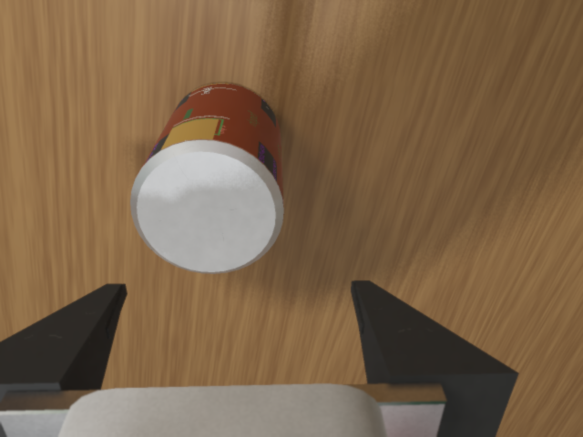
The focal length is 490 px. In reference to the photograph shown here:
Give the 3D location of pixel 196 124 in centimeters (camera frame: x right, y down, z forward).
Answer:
(-4.7, -4.6, 24.2)

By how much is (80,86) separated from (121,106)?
0.027 meters

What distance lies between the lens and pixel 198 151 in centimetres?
22.1

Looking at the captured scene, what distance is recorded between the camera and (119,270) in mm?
383

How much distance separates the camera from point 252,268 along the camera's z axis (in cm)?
38.6

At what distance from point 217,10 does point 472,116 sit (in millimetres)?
179

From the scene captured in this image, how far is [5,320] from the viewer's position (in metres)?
0.404

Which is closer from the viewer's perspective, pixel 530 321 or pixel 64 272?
pixel 64 272

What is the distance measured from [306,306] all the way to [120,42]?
239 millimetres

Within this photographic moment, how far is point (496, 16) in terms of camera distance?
30.1cm

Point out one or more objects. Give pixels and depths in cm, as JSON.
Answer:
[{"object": "can", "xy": [212, 182], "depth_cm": 22.8}]

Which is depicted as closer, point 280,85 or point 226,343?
point 280,85

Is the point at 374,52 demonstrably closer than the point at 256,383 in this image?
Yes

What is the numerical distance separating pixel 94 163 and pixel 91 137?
0.018 meters

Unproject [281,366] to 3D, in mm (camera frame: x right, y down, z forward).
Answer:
(-9, 132, 440)

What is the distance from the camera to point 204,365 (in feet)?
1.431

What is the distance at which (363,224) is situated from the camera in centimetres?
37.0

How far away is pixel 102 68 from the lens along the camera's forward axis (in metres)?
0.308
